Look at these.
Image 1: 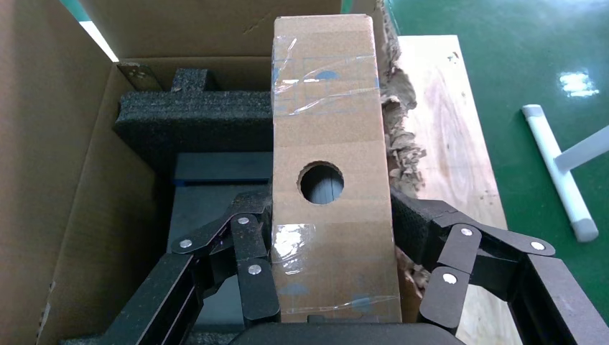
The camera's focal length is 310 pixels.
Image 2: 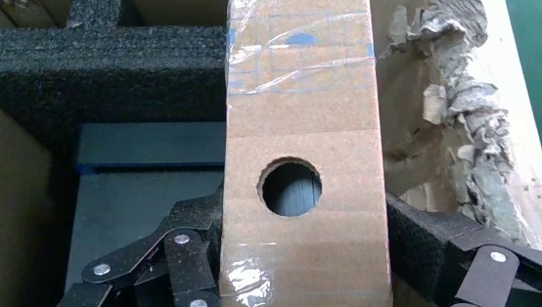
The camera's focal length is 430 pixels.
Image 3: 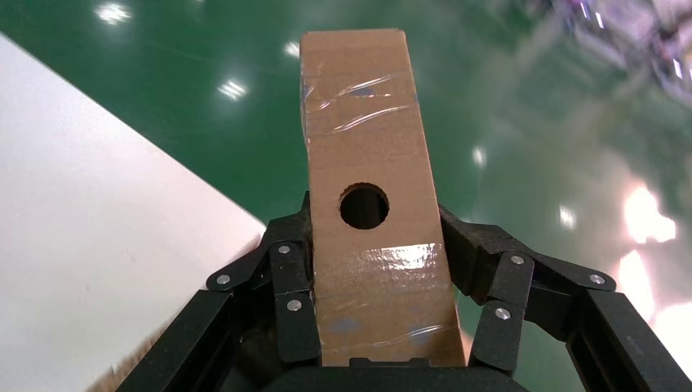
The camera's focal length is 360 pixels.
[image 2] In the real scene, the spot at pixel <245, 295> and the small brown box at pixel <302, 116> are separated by 5.6 cm, point to point.
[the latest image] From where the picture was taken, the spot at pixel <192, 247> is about 59.3 cm away.
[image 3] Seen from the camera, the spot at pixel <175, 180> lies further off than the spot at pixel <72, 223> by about 9.1 cm.
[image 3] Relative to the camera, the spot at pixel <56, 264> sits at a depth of 51.6 cm.
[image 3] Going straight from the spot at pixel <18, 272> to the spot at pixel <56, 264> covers 4.2 cm.
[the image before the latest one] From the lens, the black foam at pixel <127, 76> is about 33.8 cm away.
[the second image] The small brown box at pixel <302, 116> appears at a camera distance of 13.2 cm.
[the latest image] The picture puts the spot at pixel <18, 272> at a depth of 49.5 cm.
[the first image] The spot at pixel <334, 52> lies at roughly 14.3 cm from the camera.
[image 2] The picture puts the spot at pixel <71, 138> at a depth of 42.0 cm.
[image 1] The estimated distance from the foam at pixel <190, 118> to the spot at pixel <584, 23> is 222.5 cm.
